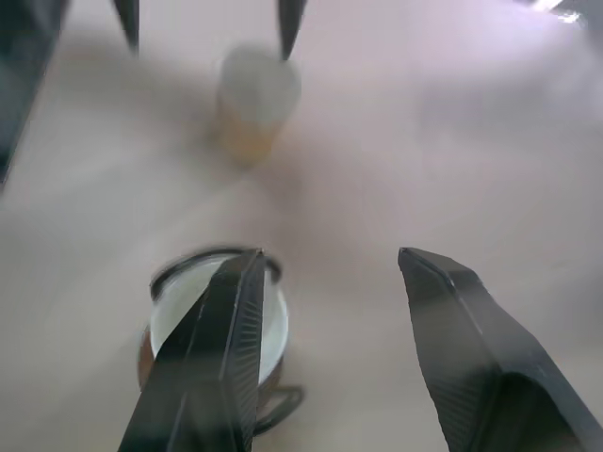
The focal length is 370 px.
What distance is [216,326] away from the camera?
0.214ft

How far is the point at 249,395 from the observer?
0.072m

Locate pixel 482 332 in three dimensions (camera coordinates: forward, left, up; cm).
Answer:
(6.3, -3.1, -1.8)

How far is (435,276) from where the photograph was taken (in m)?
0.078

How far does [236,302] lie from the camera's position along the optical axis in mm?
70

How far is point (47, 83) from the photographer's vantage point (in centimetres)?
34.1

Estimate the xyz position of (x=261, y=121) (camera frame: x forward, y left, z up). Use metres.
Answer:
(0.291, 0.027, 0.082)

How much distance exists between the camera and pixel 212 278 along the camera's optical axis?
0.253ft

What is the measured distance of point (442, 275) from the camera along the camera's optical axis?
0.076 meters

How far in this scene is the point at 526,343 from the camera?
0.063m

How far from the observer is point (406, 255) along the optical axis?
0.320 feet
